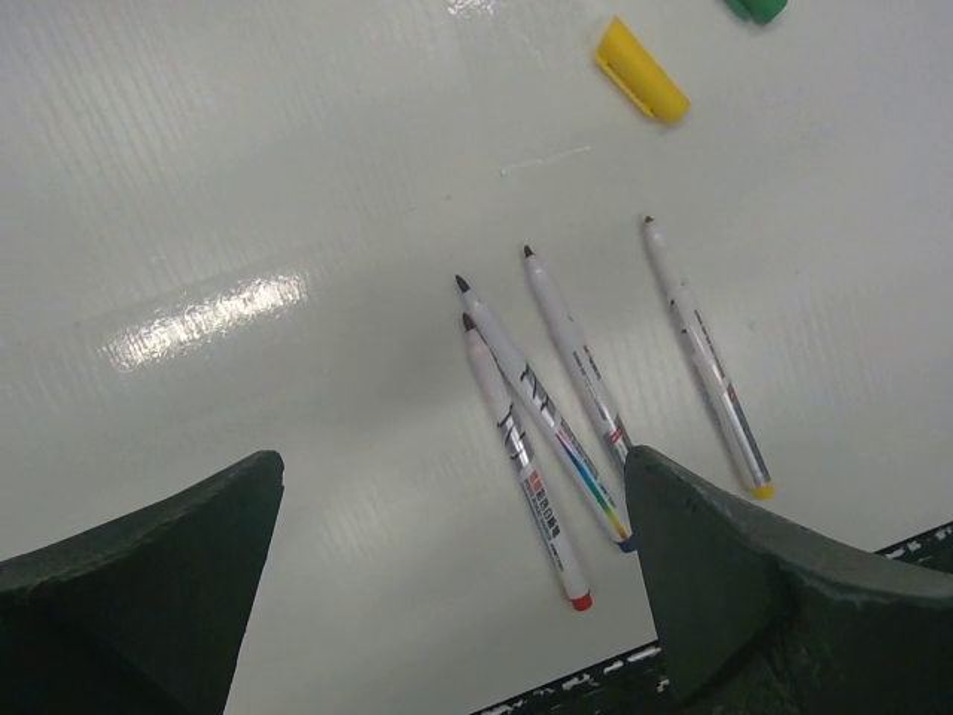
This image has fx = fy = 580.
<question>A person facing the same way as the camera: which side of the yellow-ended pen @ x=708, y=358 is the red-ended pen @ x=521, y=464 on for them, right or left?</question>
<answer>left</answer>
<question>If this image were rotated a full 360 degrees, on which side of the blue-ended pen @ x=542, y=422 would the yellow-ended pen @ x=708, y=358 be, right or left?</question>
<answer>right</answer>
